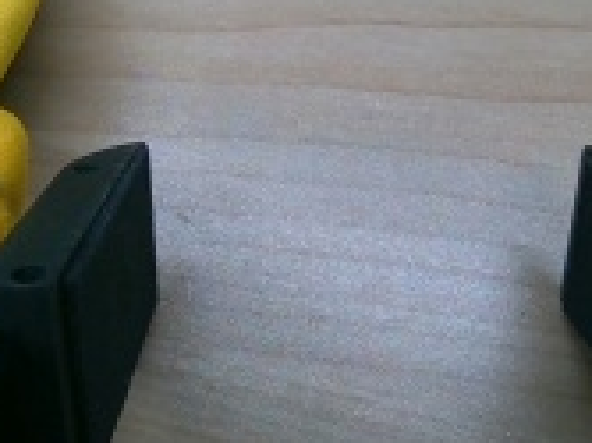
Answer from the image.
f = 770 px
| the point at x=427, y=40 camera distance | 13 cm |
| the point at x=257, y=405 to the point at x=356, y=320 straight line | 2 cm |
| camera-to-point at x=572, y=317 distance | 11 cm |
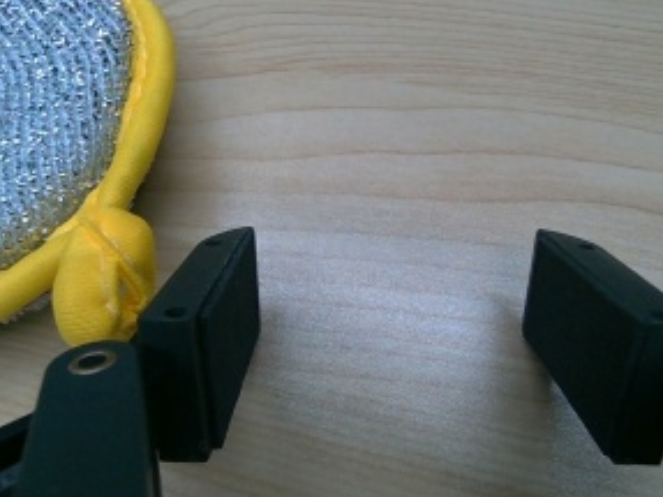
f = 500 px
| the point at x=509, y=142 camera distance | 13 cm |
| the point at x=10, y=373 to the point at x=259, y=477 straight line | 6 cm |
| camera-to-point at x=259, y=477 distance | 10 cm |
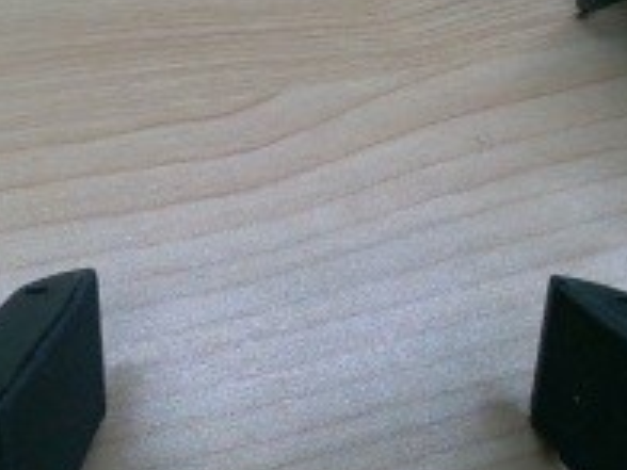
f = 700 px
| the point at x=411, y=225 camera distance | 13 cm |
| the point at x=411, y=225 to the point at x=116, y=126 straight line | 6 cm |
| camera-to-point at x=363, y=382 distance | 11 cm |
